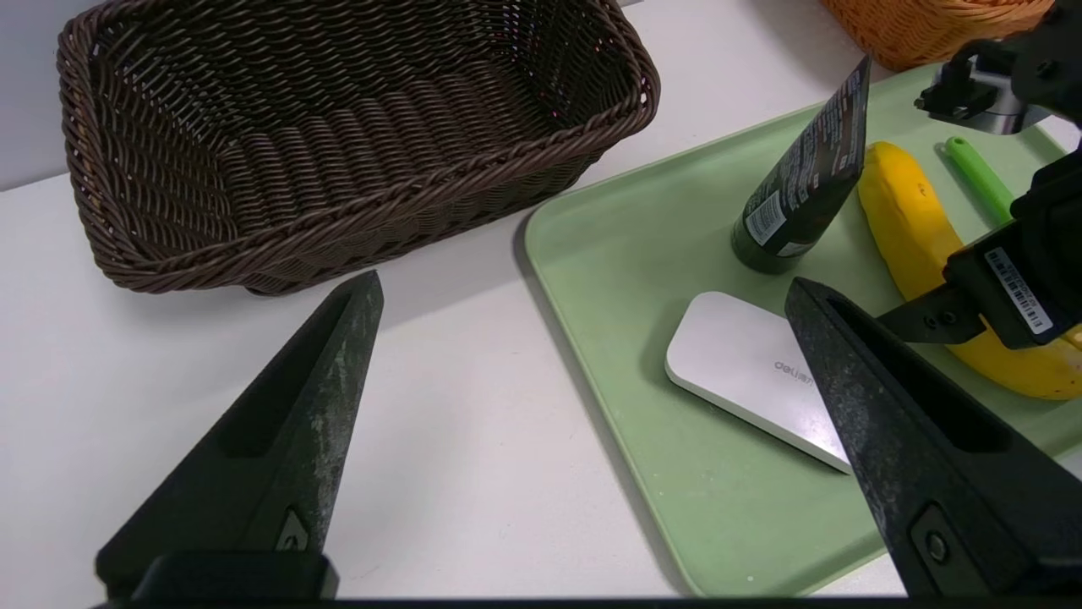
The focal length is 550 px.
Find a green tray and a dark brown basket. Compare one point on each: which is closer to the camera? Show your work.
Green tray: pixel (761, 514), depth ≈ 29.4 cm
Dark brown basket: pixel (302, 134), depth ≈ 39.0 cm
Compare the depths: 29.4 < 39.0
Closer to the camera: green tray
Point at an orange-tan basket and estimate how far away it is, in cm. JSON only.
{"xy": [910, 32], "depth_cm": 39.1}
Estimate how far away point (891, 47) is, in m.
0.42
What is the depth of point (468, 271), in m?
0.36
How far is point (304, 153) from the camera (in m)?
0.38
